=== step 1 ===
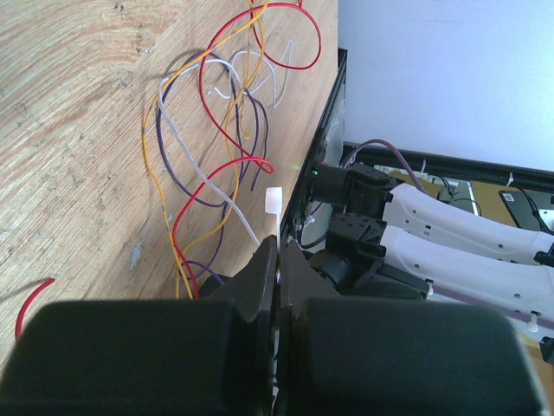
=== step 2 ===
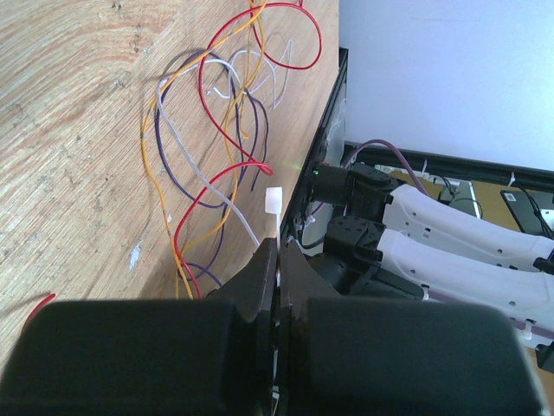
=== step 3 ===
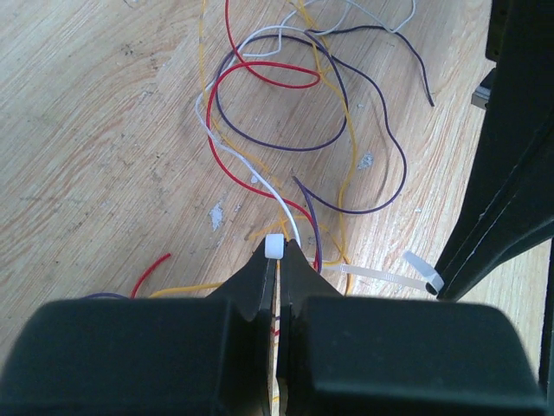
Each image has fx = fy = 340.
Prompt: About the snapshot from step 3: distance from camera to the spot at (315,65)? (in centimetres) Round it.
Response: 26 cm

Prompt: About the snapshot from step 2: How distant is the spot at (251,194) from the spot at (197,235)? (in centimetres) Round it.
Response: 11 cm

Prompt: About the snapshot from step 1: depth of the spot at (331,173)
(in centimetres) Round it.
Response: 55 cm

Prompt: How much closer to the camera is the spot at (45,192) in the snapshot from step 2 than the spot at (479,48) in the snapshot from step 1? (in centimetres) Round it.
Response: 48 cm

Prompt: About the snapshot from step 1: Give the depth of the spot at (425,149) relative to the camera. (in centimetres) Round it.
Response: 82 cm

